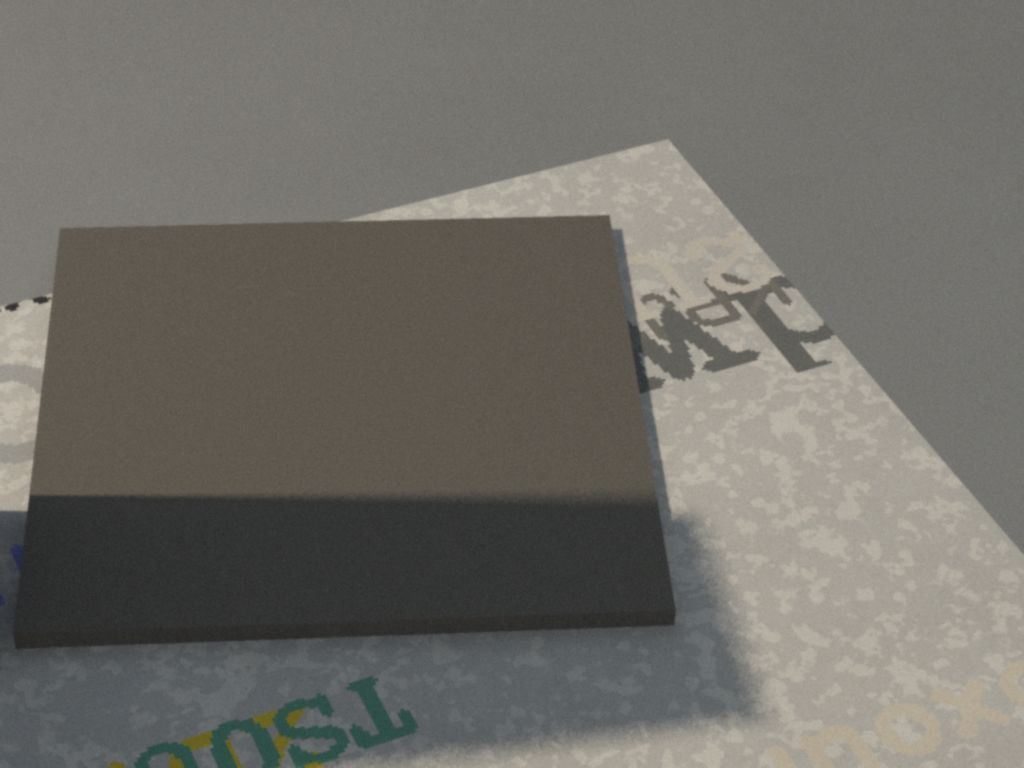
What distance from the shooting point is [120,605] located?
1.294 ft

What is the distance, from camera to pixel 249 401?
0.43 metres

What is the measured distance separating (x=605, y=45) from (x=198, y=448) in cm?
16.0

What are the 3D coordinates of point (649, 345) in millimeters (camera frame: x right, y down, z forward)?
(26, -7, 453)

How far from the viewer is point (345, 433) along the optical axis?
1.402ft

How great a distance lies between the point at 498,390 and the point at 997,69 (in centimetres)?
16.0

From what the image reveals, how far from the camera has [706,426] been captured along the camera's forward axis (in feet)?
1.43

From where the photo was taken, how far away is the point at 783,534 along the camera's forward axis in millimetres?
416

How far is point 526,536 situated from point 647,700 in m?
0.04

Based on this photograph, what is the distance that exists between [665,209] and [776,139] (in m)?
0.04

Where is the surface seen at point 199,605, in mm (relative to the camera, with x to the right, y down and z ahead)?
(-51, 36, 395)

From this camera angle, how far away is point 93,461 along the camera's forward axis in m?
0.42

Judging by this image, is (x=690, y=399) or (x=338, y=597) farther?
(x=690, y=399)

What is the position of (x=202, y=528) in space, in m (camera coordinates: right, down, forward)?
(-0.052, 0.024, 0.408)

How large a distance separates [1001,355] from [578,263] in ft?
0.27

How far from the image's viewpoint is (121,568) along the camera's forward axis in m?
0.40

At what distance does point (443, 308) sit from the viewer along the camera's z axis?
454mm

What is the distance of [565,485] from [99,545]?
0.08 metres

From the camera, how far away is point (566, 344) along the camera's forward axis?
44.7 centimetres
